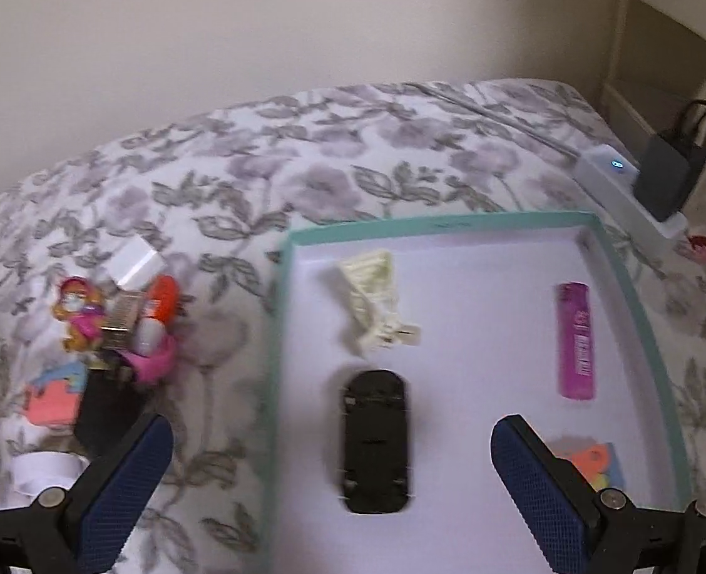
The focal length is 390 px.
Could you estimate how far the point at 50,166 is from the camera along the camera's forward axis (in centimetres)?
49.2

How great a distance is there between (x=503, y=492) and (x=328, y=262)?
188mm

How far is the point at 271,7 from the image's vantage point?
37.3 centimetres

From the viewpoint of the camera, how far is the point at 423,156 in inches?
13.43

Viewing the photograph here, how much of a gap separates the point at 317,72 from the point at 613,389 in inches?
18.41

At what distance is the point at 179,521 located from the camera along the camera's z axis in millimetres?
178

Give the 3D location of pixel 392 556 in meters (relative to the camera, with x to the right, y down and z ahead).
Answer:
(0.022, 0.135, 0.159)

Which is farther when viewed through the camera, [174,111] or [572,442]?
[174,111]

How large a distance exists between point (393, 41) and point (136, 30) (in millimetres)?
340

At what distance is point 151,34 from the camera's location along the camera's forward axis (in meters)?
0.38

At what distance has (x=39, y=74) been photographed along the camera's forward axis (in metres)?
0.38

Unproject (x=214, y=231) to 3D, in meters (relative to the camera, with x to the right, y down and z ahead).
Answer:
(-0.118, -0.049, 0.314)

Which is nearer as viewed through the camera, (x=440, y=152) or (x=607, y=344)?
(x=607, y=344)

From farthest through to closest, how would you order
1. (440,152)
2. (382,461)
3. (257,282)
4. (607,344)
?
(440,152), (257,282), (607,344), (382,461)

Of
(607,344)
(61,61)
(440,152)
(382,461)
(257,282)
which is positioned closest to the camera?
(382,461)

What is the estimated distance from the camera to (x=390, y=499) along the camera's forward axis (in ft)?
0.52

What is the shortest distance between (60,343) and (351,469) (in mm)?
274

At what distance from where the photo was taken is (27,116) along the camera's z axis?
16.64 inches

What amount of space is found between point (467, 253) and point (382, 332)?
10.4 centimetres

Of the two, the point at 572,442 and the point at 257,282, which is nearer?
the point at 572,442

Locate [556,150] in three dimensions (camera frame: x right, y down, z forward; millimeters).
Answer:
(207, -139, 335)

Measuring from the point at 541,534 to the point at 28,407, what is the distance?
325 mm

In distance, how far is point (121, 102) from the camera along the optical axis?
1.449 ft
